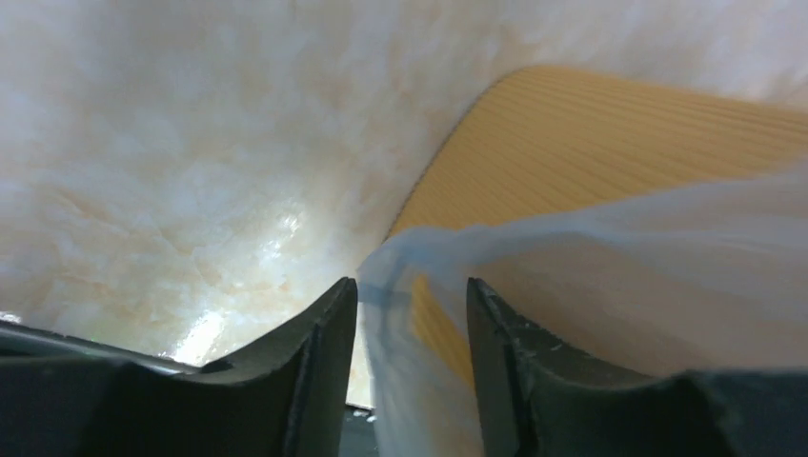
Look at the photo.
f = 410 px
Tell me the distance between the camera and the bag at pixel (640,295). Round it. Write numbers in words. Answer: Eleven centimetres
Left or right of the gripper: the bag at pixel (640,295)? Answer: Right
